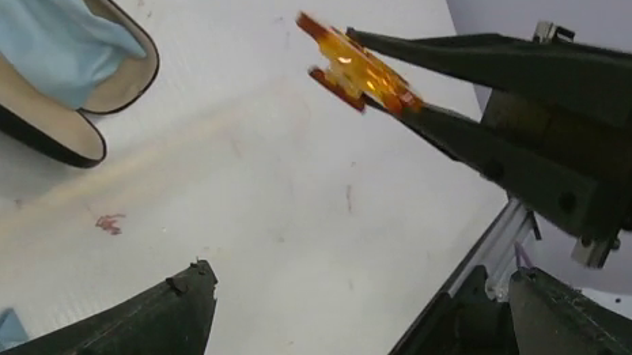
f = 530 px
[request] What is the Euclidean distance from the gripper fingertips to the light-blue cloth @ <12, 0>?
[reply] 25.7cm
